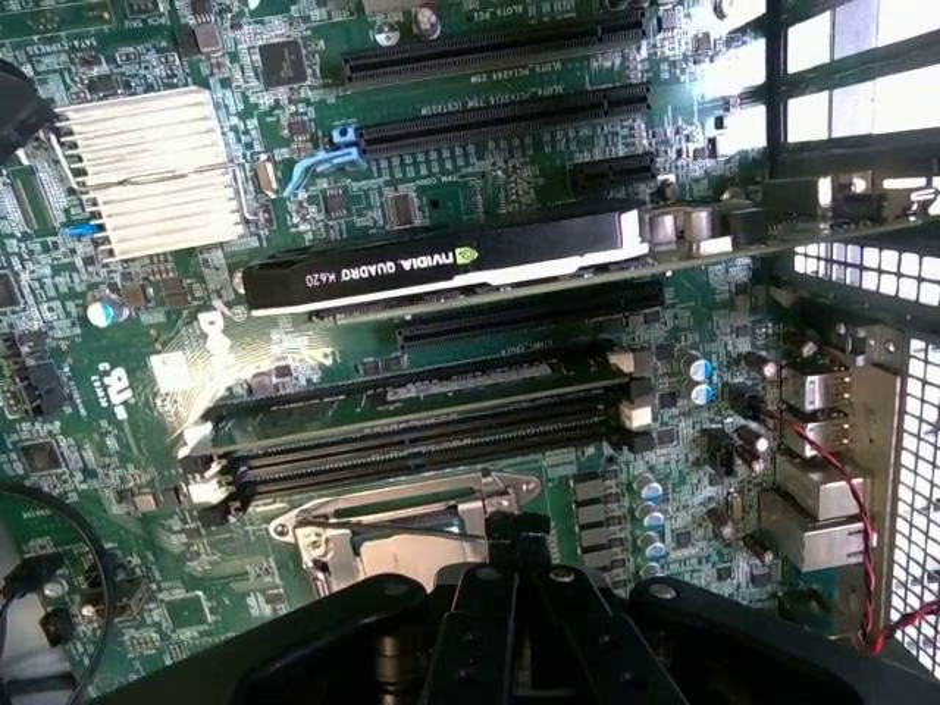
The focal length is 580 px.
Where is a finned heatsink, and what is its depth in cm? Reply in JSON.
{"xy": [149, 160], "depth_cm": 16.8}
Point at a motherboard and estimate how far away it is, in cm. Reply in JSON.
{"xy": [226, 410], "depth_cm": 19.7}
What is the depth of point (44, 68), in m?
0.168
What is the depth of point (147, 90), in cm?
17.1
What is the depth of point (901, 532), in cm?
19.1
